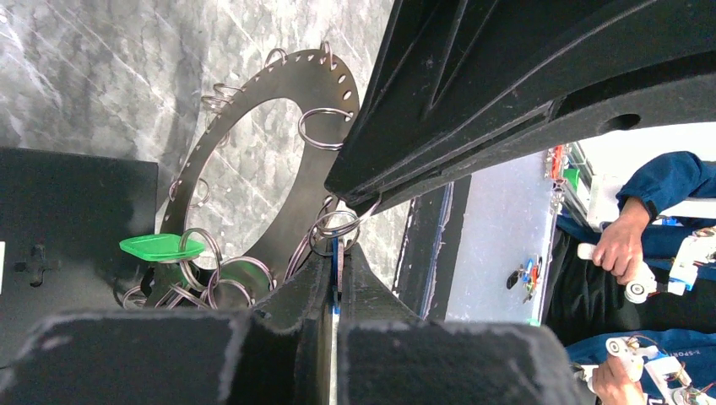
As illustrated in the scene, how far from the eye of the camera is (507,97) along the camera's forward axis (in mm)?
87

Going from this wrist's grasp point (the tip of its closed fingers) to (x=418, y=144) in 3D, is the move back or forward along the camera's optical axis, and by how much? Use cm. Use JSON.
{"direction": "back", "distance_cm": 4.9}

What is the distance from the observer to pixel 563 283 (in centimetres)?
102.1

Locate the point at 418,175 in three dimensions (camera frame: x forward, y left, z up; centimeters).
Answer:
(10.9, -1.8, 0.9)

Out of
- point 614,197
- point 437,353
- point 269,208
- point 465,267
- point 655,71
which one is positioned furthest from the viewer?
point 614,197

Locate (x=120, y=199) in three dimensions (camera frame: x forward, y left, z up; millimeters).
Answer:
(173, 113, 3)

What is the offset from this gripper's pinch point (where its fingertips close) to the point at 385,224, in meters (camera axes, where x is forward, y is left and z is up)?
(0.215, -0.034, -0.002)

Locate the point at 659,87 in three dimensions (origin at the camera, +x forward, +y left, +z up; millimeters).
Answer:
(83, -70, 27)

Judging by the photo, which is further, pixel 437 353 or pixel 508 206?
pixel 508 206

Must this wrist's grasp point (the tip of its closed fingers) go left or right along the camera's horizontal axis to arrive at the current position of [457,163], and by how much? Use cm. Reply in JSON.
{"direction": "right", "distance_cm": 3.5}

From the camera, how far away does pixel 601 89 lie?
88 mm

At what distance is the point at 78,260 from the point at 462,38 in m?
0.182

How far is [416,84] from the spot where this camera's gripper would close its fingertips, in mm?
71

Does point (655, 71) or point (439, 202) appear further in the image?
point (439, 202)

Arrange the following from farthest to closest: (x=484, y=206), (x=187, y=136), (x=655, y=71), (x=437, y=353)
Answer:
1. (x=484, y=206)
2. (x=187, y=136)
3. (x=655, y=71)
4. (x=437, y=353)

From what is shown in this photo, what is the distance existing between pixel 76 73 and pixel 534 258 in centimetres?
75.1

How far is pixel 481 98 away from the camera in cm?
9.1

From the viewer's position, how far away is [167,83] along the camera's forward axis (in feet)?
0.682

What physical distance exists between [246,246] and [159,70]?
12.1 cm

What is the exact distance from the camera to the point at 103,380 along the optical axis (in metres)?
0.030

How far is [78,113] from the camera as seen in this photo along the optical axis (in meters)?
0.179

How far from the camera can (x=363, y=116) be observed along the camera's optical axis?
11.5 centimetres

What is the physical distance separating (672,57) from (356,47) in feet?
0.892

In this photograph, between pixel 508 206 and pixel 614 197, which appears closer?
pixel 508 206

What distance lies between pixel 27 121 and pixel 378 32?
0.892 feet

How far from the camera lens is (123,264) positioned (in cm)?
17.6

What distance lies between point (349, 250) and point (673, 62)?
0.327 ft
